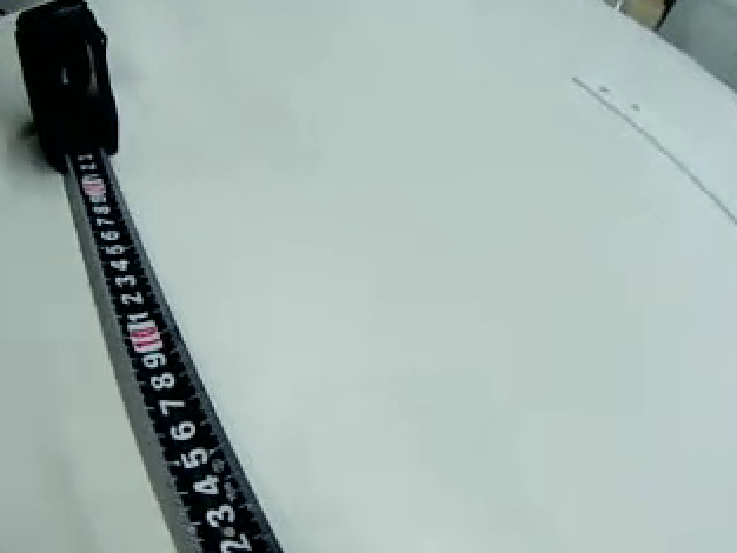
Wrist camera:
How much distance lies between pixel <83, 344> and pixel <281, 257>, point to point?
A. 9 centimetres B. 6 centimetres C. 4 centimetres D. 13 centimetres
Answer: A. 9 centimetres
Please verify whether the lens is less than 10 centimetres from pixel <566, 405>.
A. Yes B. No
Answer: B. No
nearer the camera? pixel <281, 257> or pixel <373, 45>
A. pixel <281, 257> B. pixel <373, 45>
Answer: A. pixel <281, 257>
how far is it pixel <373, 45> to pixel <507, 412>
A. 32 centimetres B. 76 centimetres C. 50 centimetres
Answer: A. 32 centimetres
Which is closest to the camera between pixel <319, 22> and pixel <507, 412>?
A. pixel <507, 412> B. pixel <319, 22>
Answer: A. pixel <507, 412>
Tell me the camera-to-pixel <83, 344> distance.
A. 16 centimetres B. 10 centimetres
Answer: A. 16 centimetres
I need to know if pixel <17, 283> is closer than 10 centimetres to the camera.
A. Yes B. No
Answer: B. No
